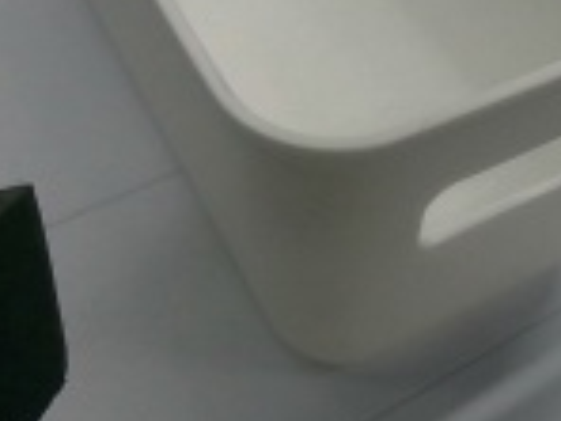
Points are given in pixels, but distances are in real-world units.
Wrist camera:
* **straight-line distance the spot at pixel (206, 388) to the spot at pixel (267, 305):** 0.027 m
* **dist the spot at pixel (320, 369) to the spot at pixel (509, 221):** 0.062 m
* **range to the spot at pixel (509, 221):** 0.172 m
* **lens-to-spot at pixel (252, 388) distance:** 0.202 m
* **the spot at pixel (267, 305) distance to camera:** 0.195 m
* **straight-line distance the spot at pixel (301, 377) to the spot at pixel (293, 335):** 0.016 m
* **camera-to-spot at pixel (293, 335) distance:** 0.192 m
